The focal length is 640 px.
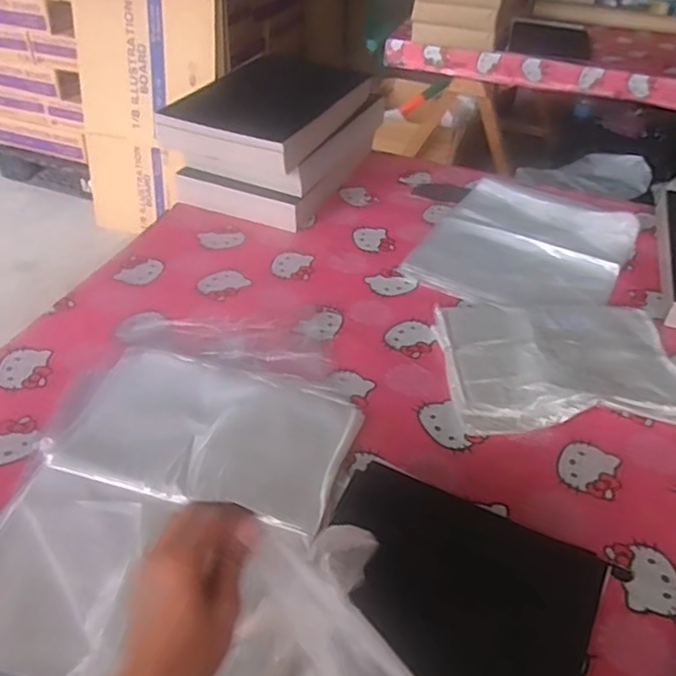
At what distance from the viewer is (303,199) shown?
4.157ft

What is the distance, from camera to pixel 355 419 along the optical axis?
0.82 meters

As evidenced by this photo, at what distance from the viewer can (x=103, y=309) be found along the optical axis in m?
0.98

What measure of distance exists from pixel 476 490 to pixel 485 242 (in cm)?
54.0

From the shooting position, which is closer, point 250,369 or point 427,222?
point 250,369

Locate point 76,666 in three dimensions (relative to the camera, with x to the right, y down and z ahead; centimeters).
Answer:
(-23.7, 29.8, 57.5)

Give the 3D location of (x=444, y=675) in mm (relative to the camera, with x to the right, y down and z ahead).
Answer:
(98, 309, 581)

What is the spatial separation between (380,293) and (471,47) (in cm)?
154.4

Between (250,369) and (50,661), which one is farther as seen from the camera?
(250,369)

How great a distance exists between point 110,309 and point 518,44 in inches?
77.71

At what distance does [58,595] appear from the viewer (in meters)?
0.61

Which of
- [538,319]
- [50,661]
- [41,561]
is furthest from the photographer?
[538,319]

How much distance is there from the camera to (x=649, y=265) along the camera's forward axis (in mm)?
1155

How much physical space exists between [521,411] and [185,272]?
0.59 meters

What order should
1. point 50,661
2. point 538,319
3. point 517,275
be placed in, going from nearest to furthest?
point 50,661, point 538,319, point 517,275

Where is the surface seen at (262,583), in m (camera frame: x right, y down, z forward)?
(-0.048, 0.156, 0.404)

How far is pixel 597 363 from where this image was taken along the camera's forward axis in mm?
876

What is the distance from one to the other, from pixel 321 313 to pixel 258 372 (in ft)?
0.58

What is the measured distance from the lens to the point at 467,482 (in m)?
0.77

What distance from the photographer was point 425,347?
0.95 m

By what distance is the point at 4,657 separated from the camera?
575mm

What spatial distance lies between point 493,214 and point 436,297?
0.30 m
